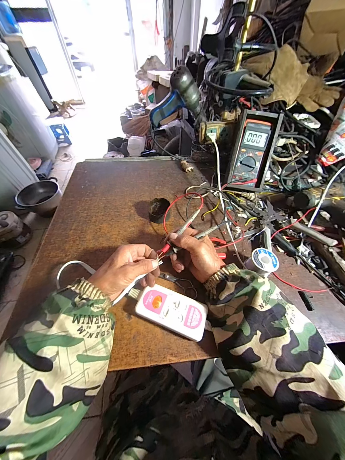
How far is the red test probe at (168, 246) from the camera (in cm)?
32.9
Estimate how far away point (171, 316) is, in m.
0.291
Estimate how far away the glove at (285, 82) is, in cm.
55.2
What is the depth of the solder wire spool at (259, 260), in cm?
35.4
